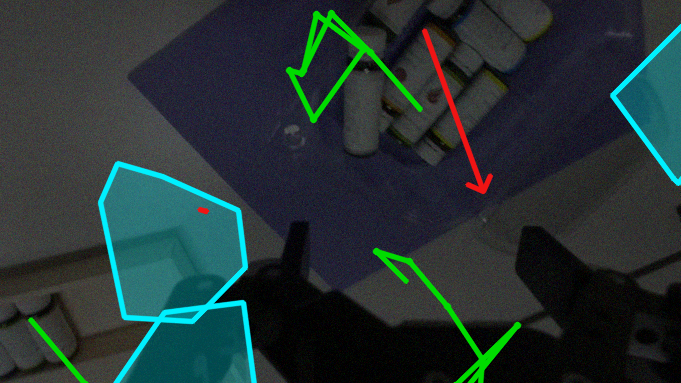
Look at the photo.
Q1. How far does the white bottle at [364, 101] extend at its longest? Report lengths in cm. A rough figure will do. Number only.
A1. 8

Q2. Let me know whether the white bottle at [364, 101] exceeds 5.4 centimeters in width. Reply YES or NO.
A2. NO

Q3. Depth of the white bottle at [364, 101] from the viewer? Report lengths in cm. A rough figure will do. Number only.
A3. 24

